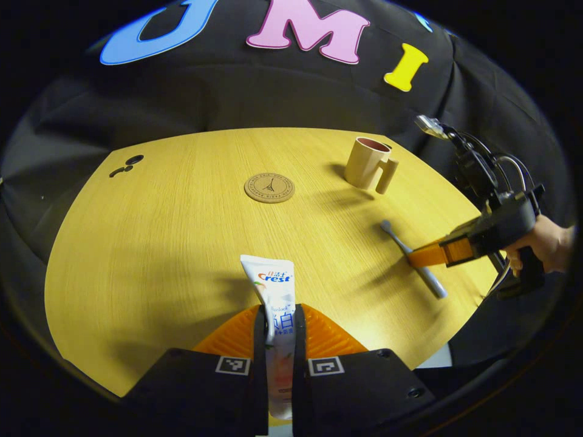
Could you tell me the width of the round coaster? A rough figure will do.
0.09 metres
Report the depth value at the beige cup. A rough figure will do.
0.31 metres
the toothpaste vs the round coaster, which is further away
The round coaster
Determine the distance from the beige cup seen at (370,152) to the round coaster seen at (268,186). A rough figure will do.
0.21 metres
